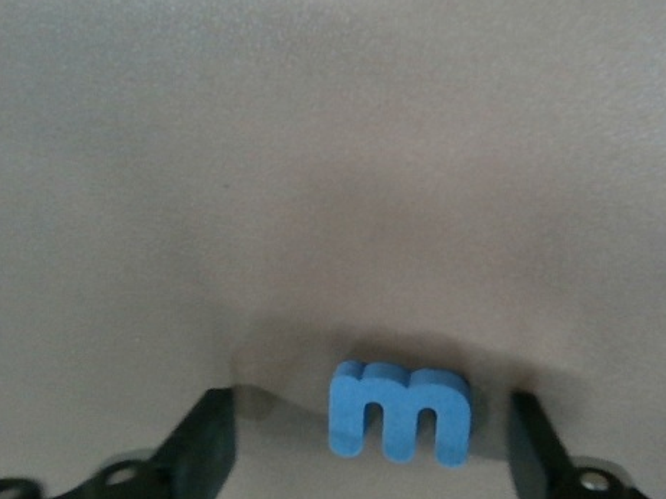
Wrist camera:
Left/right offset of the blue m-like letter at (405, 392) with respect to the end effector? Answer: 1.0 centimeters to the right
